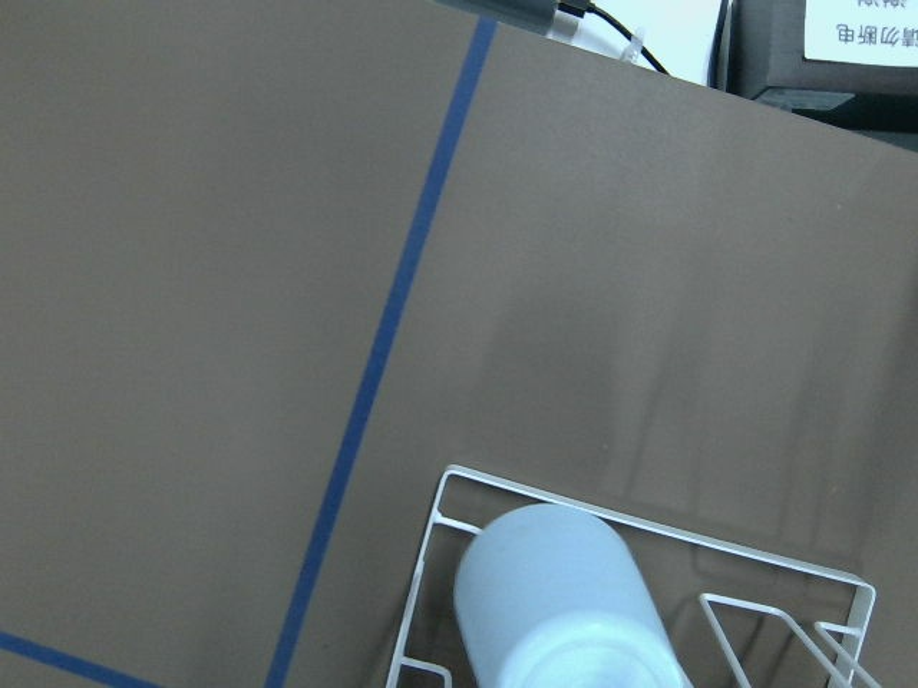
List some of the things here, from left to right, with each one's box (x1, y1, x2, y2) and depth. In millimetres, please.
white wire rack: [386, 466, 879, 688], 321 mm
light blue cup: [455, 505, 686, 688], 204 mm
black plastic box: [726, 0, 918, 132], 375 mm

